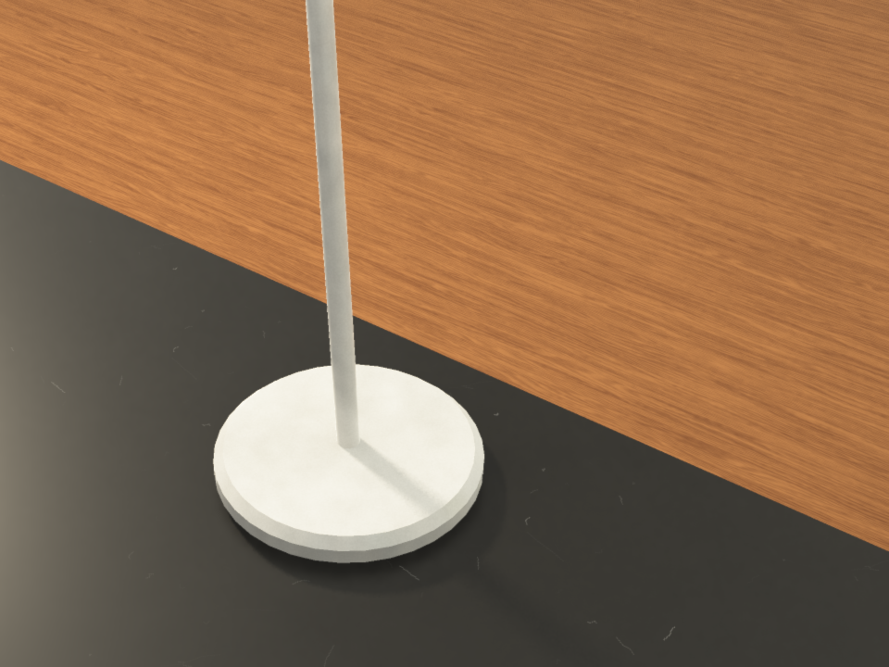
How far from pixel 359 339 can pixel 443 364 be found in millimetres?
53

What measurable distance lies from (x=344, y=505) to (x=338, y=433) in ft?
0.15

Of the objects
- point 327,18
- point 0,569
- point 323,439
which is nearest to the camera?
point 327,18

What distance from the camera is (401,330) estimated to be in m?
2.15

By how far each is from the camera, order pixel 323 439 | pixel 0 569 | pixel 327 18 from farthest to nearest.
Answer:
pixel 323 439
pixel 0 569
pixel 327 18

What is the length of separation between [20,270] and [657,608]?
0.44 meters

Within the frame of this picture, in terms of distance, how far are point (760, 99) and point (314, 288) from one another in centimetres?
117.6

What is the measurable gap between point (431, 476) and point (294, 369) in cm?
13.0

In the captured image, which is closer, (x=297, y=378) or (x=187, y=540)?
(x=187, y=540)

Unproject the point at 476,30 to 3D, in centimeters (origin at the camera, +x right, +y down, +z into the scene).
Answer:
(7.4, -70.6, 306.3)

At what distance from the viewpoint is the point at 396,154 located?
2596mm

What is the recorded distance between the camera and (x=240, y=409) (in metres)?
0.69

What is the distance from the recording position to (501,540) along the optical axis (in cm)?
64.7

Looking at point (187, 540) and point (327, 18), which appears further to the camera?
point (187, 540)

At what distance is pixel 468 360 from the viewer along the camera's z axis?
2.09m

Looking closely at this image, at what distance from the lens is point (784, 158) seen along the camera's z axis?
104.20 inches

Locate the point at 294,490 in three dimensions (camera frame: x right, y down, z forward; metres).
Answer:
(-0.073, 0.077, 0.643)

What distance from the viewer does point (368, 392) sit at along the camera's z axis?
2.309 feet

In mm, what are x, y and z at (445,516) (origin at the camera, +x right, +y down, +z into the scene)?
(1, 89, 638)

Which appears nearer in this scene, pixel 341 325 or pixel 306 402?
pixel 341 325

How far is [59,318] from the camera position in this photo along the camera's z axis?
773 mm

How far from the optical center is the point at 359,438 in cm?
67.2

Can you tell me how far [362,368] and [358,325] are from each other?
64 millimetres
